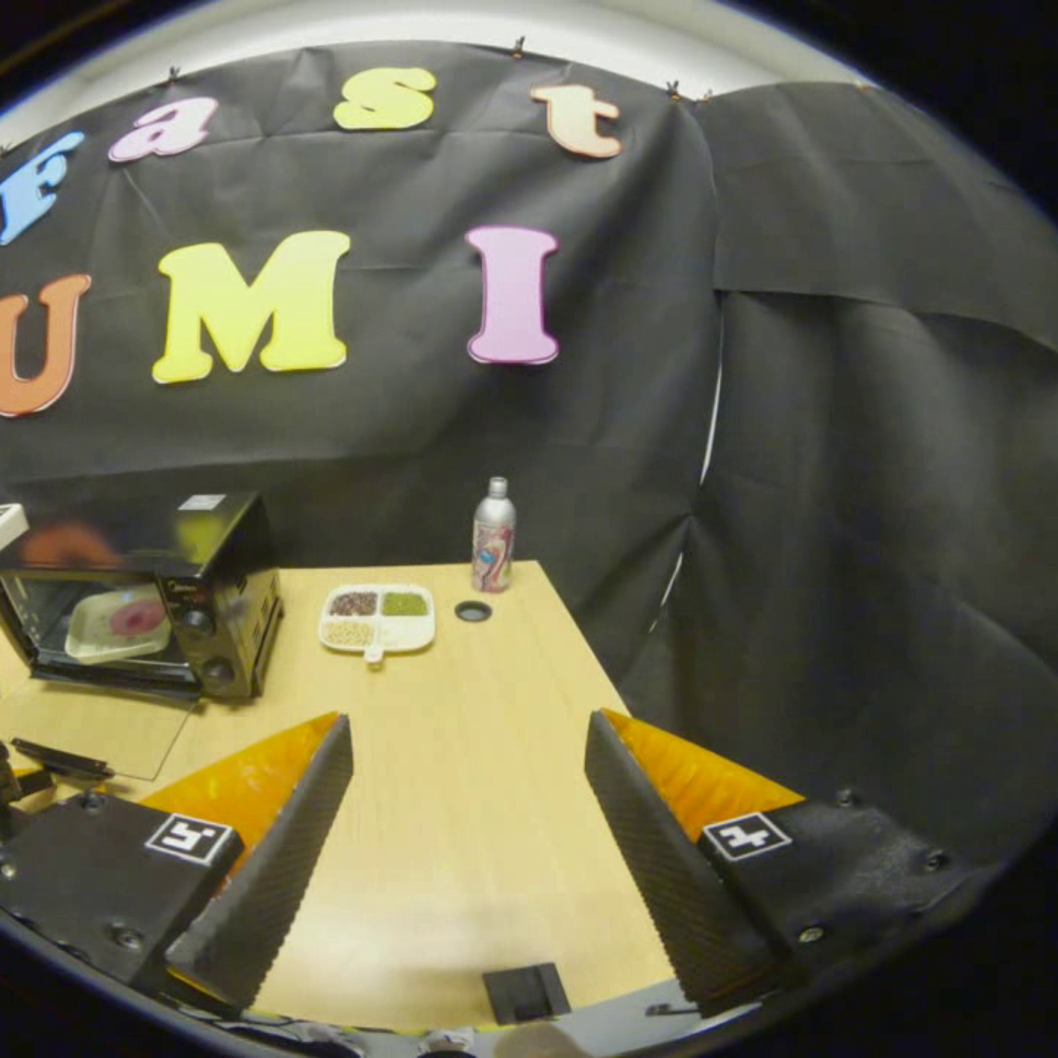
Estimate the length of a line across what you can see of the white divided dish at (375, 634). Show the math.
Real span ≈ 15.9 cm
Opposite edges: (319, 623), (434, 623)
Span in pixels = 434 − 319 = 115 px
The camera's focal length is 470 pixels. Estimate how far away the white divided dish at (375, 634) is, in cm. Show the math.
Distance from the camera = focal length × real span ÷ span in pixels = 470 × 15.9 ÷ 115 = 65.0 cm
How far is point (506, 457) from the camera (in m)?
0.79
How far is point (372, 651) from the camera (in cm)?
55.7
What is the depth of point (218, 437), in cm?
69.0
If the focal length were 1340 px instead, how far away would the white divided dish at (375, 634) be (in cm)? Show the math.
Distance from the camera = focal length × real span ÷ span in pixels = 1340 × 15.9 ÷ 115 = 185.3 cm
